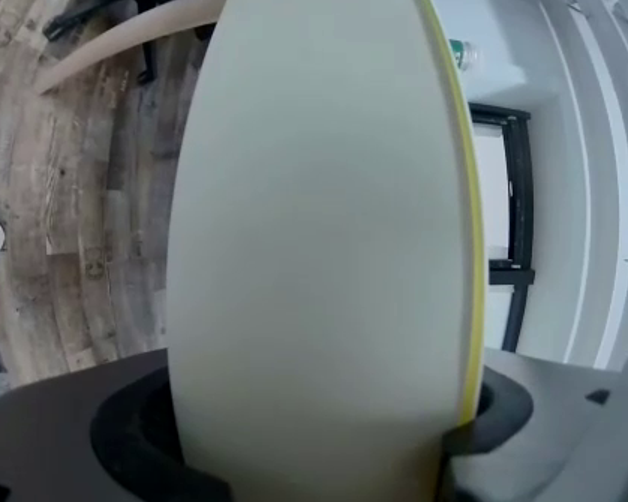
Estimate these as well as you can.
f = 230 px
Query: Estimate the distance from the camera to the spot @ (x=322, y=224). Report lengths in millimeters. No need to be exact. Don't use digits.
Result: Sixty-two millimetres
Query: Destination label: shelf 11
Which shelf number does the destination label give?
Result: The label gives shelf 11.
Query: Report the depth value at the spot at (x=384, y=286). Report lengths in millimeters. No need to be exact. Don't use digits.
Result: Sixty-two millimetres
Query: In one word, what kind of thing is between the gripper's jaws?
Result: Panel
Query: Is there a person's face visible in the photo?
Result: No, there is no face visible in the photo.
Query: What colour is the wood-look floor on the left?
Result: Greyish brown
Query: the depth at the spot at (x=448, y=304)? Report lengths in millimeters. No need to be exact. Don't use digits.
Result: Sixty-two millimetres
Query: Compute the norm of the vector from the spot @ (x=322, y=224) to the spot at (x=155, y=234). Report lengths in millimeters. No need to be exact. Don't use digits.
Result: One thousand sixteen millimetres
